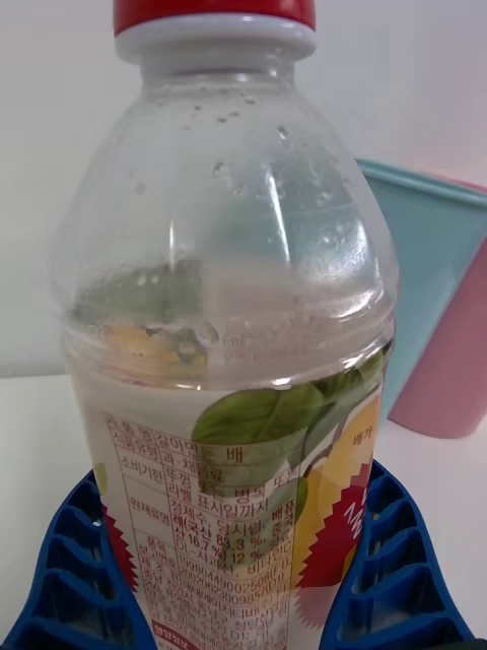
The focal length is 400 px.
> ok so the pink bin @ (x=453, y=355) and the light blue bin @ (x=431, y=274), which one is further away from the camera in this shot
The pink bin, it's more distant.
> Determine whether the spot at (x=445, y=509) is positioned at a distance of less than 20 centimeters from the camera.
No.
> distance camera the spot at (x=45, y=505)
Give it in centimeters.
24.0 centimeters, roughly.
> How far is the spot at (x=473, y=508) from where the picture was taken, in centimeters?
Roughly 31.5 centimeters.
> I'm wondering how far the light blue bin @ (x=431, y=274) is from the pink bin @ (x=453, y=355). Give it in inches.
Close to 5.9 inches.
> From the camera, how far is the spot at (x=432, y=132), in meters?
Roughly 0.379 meters.
